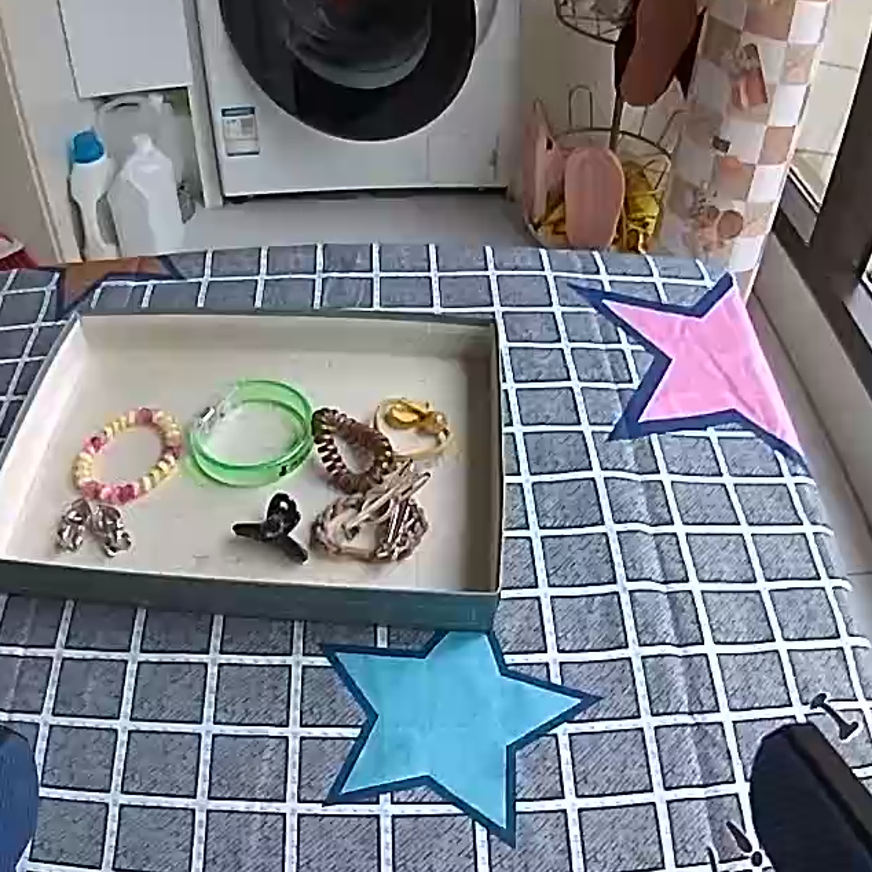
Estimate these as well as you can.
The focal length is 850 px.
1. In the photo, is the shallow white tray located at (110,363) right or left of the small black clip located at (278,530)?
left
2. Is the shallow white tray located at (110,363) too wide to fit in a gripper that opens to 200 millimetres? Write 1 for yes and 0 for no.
1
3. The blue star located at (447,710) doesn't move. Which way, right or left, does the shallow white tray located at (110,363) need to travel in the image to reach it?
right
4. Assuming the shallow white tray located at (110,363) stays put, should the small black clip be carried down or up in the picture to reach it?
up
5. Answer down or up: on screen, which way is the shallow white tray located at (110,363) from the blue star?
up
